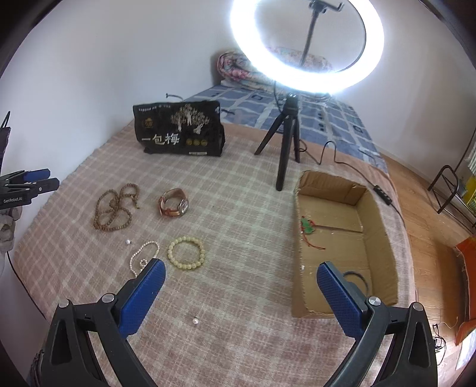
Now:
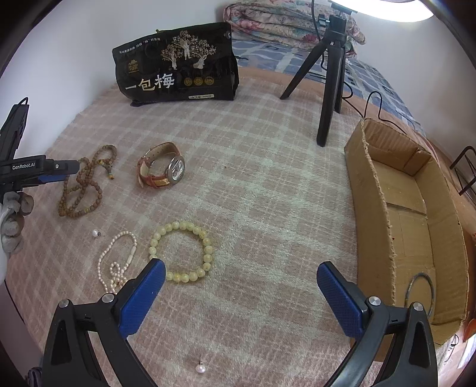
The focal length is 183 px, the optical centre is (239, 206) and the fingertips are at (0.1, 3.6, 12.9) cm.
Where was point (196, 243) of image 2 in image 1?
[196, 248]
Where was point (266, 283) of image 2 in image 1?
[234, 270]
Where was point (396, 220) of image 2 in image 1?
[329, 237]
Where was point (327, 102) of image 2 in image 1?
[282, 160]
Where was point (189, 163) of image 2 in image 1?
[191, 202]
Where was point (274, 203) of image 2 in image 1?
[241, 228]
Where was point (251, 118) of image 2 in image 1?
[231, 172]
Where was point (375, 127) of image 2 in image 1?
[314, 175]
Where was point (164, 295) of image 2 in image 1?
[176, 276]
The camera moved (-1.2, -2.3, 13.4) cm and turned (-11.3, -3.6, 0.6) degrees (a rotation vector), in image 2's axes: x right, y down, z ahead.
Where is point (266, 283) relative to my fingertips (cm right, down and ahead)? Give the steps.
In image 1: (234, 270)
Lens distortion: small
Corrected for the turn = (234, 270) rotated by (11.3, 3.6, -0.6) degrees = (246, 232)
Shift in y = 232 - 283 = -51 px
Pixels from centre = 232 - 206 = 26 px
Depth = (focal length * move down - pixels from centre * move ahead) / shift = (183 * (-2.3) - 26 * 13.4) / (-51) = (-420.9 - 348.4) / (-51) = -769.3 / (-51) = 15.1 cm
Right of the camera: about 2.4 cm
Down from the camera: about 6.8 cm
Offset = (right, down, depth) - fingertips = (2.4, 6.8, 15.1) - (0.1, 3.6, 12.9) = (2.3, 3.2, 2.2) cm
Between the fingers? no
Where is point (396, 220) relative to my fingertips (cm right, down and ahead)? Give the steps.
In image 1: (329, 237)
Lens distortion: too large to triangulate
Depth by eye: about 16.6 cm
Right of the camera: about 19.8 cm
Down from the camera: about 1.7 cm
Offset = (right, down, depth) - fingertips = (19.8, 1.7, 16.6) - (0.1, 3.6, 12.9) = (19.7, -1.9, 3.7) cm
Between the fingers? no
